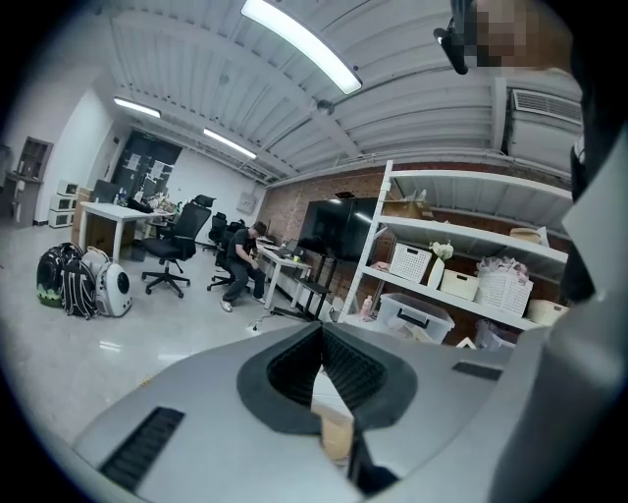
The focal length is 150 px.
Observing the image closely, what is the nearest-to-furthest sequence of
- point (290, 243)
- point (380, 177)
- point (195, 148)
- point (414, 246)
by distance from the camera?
point (414, 246)
point (380, 177)
point (290, 243)
point (195, 148)

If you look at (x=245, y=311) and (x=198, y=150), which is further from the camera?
(x=198, y=150)

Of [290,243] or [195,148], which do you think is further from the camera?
[195,148]

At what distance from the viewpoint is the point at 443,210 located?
123.8 cm

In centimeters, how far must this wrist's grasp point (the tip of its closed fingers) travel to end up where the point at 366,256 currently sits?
109.4

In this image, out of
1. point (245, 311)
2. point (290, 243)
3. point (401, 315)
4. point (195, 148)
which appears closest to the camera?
point (401, 315)

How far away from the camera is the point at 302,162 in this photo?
3.328m

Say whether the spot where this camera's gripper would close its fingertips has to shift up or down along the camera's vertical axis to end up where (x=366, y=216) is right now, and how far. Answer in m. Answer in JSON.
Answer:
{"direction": "up", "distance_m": 0.396}

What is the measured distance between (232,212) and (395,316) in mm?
5047

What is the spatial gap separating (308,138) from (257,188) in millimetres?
2997

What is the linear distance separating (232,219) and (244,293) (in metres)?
3.208

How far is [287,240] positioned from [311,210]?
1.242 m

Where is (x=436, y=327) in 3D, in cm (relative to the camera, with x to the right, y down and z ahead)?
(61.4, 39.2, 58.2)

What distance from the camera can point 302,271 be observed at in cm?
224.4

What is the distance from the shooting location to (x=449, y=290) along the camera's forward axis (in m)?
0.732

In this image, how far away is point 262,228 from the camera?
195.2cm

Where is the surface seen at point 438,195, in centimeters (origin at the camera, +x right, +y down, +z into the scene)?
(114.3, -51.4, 110.6)

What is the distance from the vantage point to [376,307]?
1.463m

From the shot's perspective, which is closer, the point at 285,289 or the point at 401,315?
the point at 401,315

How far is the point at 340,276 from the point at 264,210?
3.603 meters

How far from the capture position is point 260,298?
2.114 metres

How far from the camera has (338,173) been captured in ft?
8.522

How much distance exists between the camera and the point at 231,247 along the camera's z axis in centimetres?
183.2

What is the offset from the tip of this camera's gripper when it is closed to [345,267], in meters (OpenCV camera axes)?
(0.403, 0.175, 1.873)

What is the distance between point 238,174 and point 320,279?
4.377 meters

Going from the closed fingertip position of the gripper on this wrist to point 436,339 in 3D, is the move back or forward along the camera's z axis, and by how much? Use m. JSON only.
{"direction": "forward", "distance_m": 0.461}

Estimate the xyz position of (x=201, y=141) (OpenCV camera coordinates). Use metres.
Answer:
(-2.892, -2.768, 2.687)
